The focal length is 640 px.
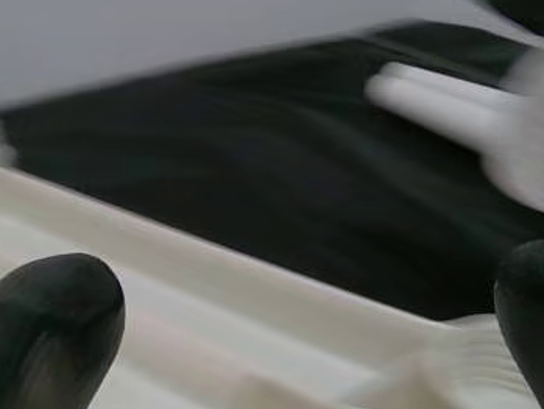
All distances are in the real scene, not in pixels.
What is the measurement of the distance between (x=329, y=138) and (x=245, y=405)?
26.0cm

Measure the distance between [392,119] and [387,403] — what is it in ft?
0.979

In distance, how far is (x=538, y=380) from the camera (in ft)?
0.298

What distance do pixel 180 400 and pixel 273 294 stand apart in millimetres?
62

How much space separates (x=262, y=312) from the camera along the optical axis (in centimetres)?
27.5

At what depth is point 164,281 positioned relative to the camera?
0.303 metres

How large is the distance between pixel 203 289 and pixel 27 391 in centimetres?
22.9

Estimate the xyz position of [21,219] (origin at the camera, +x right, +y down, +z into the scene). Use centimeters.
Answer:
(-13.8, 0.8, 34.7)

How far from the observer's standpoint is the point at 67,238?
33.6cm

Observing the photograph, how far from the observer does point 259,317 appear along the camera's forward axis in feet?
0.896

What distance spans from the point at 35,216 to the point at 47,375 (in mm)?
297

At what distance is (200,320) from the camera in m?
0.280

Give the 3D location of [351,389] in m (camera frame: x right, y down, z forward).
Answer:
(0.030, 0.069, 0.235)

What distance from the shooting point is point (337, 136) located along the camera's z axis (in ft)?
1.523

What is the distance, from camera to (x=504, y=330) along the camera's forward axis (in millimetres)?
101

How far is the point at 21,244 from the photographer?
33.5 cm

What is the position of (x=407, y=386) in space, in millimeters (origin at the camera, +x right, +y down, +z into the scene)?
(50, 66, 230)

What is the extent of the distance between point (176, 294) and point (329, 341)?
80 millimetres
